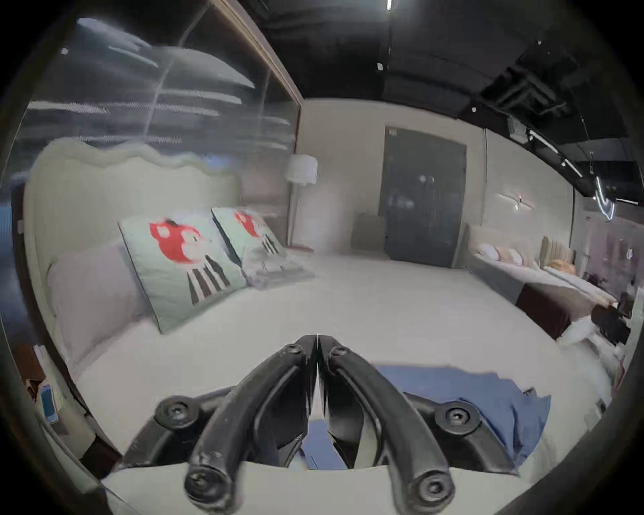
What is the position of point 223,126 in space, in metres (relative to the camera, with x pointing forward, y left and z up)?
(1.114, 0.758, 1.010)

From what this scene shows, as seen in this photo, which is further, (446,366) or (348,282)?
(348,282)

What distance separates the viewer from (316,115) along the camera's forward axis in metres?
2.550

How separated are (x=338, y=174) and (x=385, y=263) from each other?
1944 millimetres

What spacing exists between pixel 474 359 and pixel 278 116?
277.7 cm

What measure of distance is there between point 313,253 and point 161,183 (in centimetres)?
108.5

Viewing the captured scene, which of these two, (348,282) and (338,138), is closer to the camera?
(348,282)

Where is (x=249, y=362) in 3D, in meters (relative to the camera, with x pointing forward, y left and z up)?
(0.377, 0.168, -0.243)

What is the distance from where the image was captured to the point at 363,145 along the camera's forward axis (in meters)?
2.557

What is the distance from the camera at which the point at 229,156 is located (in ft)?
4.165

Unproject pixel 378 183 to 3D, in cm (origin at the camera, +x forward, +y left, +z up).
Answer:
(266.7, -84.2, 112.0)

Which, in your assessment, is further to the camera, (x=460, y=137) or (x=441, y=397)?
(x=460, y=137)

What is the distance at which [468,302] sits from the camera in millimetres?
754

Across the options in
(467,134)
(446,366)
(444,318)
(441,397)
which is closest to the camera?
(441,397)

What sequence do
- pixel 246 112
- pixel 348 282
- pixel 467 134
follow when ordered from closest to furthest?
pixel 348 282
pixel 246 112
pixel 467 134

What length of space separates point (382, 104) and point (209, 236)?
322.6cm

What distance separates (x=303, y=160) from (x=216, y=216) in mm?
1468

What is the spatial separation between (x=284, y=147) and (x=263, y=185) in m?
0.808

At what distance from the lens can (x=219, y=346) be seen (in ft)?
1.326

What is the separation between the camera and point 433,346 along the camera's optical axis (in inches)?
18.48

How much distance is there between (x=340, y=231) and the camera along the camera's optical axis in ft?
9.570

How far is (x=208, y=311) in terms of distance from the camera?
1.753ft

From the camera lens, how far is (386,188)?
2668 mm
